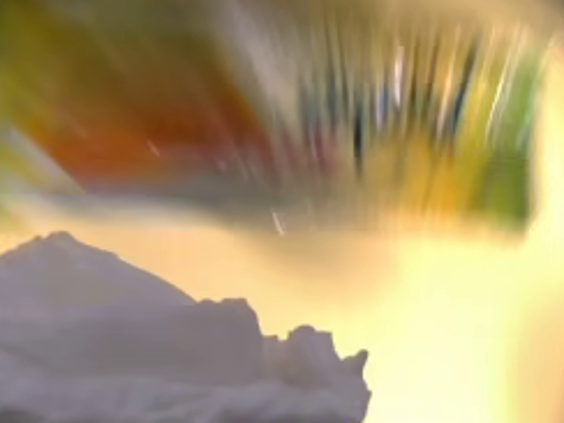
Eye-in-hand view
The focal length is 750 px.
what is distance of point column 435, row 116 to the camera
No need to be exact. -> Point column 435, row 116 lies at roughly 18 centimeters from the camera.
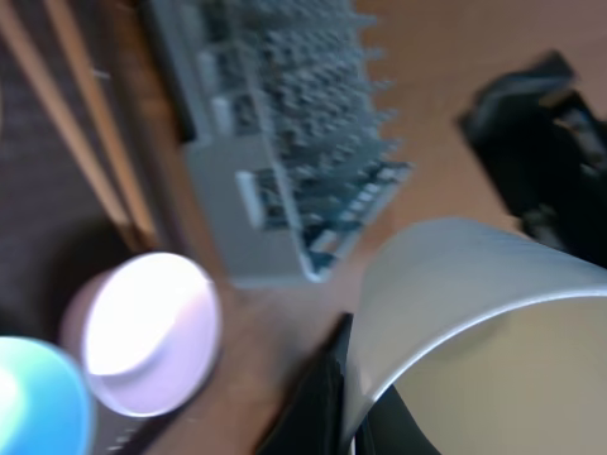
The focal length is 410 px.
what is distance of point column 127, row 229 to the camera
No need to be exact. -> Point column 127, row 229 lies at roughly 35 centimeters from the camera.
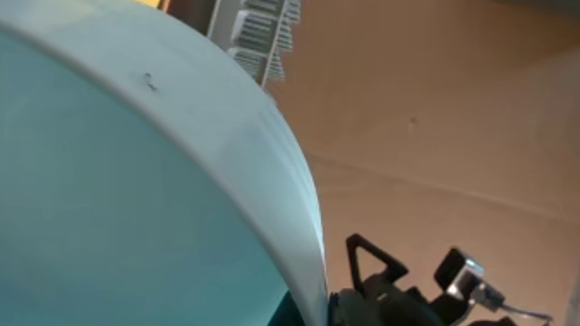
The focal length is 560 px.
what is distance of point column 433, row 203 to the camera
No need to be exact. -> Point column 433, row 203 lies at roughly 112 centimeters from the camera.
